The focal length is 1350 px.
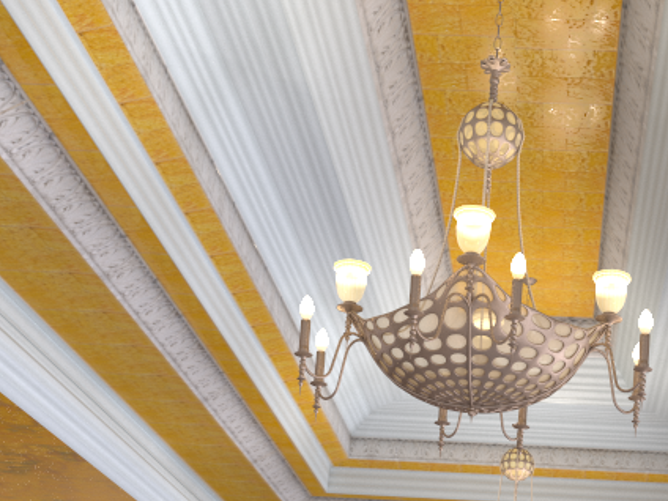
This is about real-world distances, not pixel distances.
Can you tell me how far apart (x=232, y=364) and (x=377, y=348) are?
3.18m

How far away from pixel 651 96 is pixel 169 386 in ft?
9.67

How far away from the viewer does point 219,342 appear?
6.90 meters

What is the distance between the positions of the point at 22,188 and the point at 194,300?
4.32 feet

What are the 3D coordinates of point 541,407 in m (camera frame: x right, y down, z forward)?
(1.40, 1.04, 9.15)

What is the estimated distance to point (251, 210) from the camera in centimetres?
646

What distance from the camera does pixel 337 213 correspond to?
22.0ft

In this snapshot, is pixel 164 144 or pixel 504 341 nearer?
pixel 504 341

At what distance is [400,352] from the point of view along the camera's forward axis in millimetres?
4000

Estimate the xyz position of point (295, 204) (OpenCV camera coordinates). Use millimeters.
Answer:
(-174, -198, 6624)

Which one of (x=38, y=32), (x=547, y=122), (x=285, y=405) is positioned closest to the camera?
(x=38, y=32)

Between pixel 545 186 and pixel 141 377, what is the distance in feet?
7.69

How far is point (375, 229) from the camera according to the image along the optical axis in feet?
23.2

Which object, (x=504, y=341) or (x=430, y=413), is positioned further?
(x=430, y=413)

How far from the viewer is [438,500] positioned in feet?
31.4

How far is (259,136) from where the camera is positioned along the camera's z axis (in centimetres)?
605

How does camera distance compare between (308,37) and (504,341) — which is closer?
(504,341)

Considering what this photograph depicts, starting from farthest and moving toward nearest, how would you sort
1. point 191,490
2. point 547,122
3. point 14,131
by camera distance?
point 191,490
point 547,122
point 14,131

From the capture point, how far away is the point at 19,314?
6.43 m

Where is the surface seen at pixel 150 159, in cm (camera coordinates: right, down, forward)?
(-70, -32, 558)

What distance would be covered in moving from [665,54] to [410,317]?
7.24 feet

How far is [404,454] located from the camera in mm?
9516

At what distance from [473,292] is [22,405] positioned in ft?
9.01
